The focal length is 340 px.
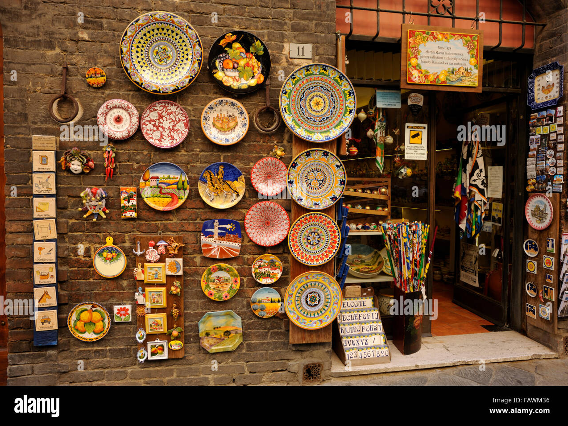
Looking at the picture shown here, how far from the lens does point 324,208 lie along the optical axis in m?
2.97

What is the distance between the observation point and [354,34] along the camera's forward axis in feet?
10.6

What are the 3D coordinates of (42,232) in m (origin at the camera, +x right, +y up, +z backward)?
(-1.90, -0.15, -2.66)

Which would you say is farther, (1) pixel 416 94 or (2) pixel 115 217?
(1) pixel 416 94

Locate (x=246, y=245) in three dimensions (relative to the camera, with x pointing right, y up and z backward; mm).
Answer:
(-320, -281, -2930)

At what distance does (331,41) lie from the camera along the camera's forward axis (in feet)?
9.63

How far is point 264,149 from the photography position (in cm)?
293

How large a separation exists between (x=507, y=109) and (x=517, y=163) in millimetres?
646

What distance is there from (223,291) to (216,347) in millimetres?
490

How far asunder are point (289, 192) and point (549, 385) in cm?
294

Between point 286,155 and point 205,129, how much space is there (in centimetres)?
71

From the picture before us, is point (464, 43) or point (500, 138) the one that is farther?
point (500, 138)

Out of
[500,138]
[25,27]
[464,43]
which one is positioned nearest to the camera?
[25,27]

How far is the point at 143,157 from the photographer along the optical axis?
9.15 feet

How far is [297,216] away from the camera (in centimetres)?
297

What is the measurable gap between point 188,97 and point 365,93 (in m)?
1.82

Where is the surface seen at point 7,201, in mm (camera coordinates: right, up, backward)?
(-2150, 87, -2633)

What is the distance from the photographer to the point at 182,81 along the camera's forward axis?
8.99 ft

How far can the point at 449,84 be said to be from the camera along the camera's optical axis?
333 cm

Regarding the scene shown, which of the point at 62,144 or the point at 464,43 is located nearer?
the point at 62,144

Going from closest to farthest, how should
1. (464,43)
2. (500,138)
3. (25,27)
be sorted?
(25,27)
(464,43)
(500,138)

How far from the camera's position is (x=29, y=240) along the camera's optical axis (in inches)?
105

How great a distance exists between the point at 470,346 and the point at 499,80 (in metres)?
2.90
